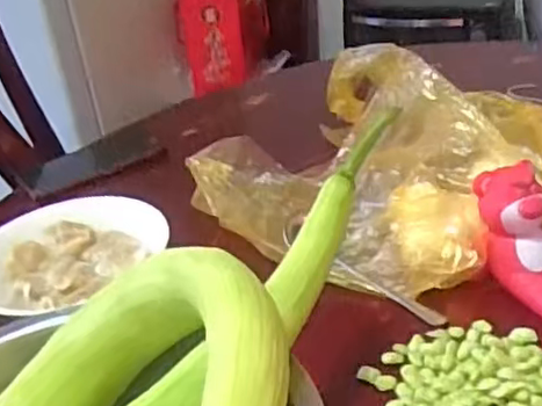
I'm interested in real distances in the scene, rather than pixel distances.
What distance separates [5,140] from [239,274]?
0.86 m

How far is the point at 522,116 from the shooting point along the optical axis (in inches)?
29.04

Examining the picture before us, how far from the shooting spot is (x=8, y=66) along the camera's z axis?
50.60 inches

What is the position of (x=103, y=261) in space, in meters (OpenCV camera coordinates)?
(-0.146, 0.051, 0.656)

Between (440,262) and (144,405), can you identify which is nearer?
(144,405)

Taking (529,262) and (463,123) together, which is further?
(463,123)

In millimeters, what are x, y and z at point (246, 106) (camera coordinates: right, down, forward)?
(-33, -130, 998)

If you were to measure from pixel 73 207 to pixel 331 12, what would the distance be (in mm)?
1498

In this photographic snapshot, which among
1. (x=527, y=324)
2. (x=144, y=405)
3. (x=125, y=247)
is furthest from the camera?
(x=125, y=247)

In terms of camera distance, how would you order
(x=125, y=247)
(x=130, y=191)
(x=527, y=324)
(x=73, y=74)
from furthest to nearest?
1. (x=73, y=74)
2. (x=130, y=191)
3. (x=125, y=247)
4. (x=527, y=324)

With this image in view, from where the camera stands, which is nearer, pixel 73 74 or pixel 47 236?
pixel 47 236

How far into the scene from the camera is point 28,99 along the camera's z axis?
131.3 centimetres

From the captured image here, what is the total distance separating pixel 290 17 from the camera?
2.03m

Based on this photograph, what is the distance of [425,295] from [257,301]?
267mm

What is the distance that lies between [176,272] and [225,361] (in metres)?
0.08

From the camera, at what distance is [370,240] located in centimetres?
64.8

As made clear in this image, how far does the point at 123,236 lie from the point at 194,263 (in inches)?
10.71

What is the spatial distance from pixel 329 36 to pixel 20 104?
101.5 centimetres

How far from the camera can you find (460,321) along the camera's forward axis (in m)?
0.57

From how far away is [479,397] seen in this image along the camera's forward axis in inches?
19.36

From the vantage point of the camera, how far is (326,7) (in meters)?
2.06

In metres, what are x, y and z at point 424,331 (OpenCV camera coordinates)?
(0.117, 0.098, 0.566)

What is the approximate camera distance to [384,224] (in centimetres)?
64.4
